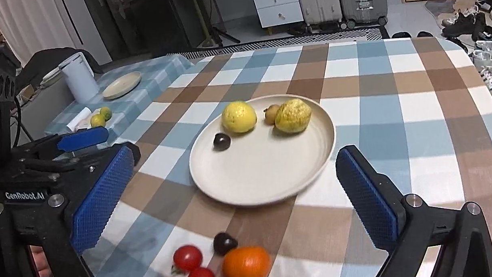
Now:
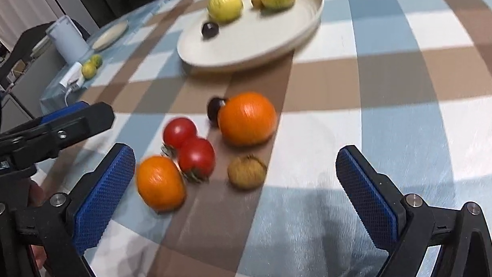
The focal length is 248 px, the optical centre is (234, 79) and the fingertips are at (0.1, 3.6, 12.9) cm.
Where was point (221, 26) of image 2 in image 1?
[233, 138]
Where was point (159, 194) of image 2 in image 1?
out of view
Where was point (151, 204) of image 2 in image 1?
out of view
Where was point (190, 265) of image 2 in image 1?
out of view
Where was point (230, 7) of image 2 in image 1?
[244, 122]
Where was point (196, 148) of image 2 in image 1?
out of view
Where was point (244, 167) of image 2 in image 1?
out of view
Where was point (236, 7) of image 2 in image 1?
[250, 122]
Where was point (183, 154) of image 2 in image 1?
out of view
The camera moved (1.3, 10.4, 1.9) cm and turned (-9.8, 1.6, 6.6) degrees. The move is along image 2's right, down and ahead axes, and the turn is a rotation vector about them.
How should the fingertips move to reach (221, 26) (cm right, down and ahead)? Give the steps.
In image 1: (233, 138)
Lens distortion: small
With the camera's turn undone = (233, 138) rotated by (9.8, -1.6, -6.6) degrees = (230, 95)
Shift in y = 95 − 26 = 69 px
Pixels from centre = 95 − 79 = 16 px
Depth = (focal length × move down − pixels from centre × move ahead) ÷ shift = (248 × 10.4 − 16 × 1.9) ÷ 69 = (2579.2 − 30.4) ÷ 69 = 2548.8 ÷ 69 = 36.9 cm
Right of the camera ≈ -2.0 cm
Down from the camera ≈ -8.1 cm
Offset = (right, down, depth) − fingertips = (-2.0, -8.1, 36.9) − (0.1, 3.6, 12.9) = (-2.1, -11.7, 24.0) cm
Would the fingertips close on that exact spot? no
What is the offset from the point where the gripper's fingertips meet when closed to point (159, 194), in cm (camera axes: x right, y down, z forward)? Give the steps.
In image 1: out of view, so can't triangulate
Depth by eye ≈ 15.2 cm
Right of the camera ≈ -5.2 cm
Down from the camera ≈ 8.0 cm
Offset = (right, down, depth) − fingertips = (-5.2, 8.0, 15.2) − (0.1, 3.6, 12.9) = (-5.3, 4.4, 2.3) cm
Would the fingertips close on that exact spot? no
